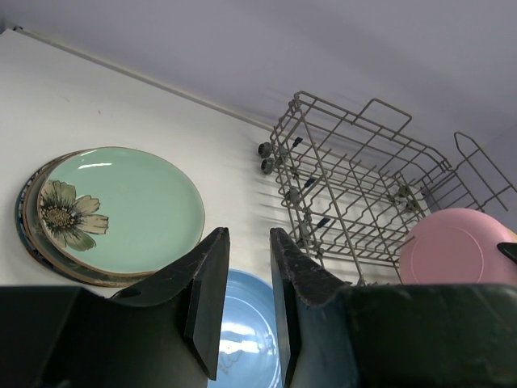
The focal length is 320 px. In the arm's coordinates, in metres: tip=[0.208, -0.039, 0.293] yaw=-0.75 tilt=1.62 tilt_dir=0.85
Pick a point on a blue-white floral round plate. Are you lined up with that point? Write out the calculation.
Blue-white floral round plate: pixel (248, 364)
Spot straight below the gripper: (130, 373)
Error right in the picture: about 0.142 m
Error up in the picture: about 0.027 m
Picture right, in the arm's axes = (cos(yaw), sin(yaw)) = (cos(-0.75), sin(-0.75)) = (0.732, -0.682)
Picture up, in the arm's axes = (-sin(yaw), cos(yaw)) = (0.682, 0.732)
Move = error right * picture right + error up * picture up = 0.142 * (0.732, -0.682) + 0.027 * (0.682, 0.732) = (0.122, -0.077) m
Target = tip + move = (0.208, -0.039) + (0.122, -0.077) = (0.330, -0.116) m
Distance to move = sqrt(0.122^2 + (-0.077)^2) = 0.144 m
Lined up (within 0.02 m)? 0.144 >= 0.02, so no
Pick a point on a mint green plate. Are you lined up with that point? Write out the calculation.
Mint green plate: pixel (121, 212)
Spot straight below the gripper: (130, 373)
Error right in the picture: about -0.065 m
Error up in the picture: about 0.175 m
Picture right, in the arm's axes = (cos(yaw), sin(yaw)) = (cos(-0.75), sin(-0.75)) = (0.732, -0.682)
Picture up, in the arm's axes = (-sin(yaw), cos(yaw)) = (0.682, 0.732)
Move = error right * picture right + error up * picture up = -0.065 * (0.732, -0.682) + 0.175 * (0.682, 0.732) = (0.072, 0.172) m
Target = tip + move = (0.208, -0.039) + (0.072, 0.172) = (0.280, 0.133) m
Distance to move = sqrt(0.072^2 + 0.172^2) = 0.186 m
Lined up (within 0.02 m)? 0.186 >= 0.02, so no
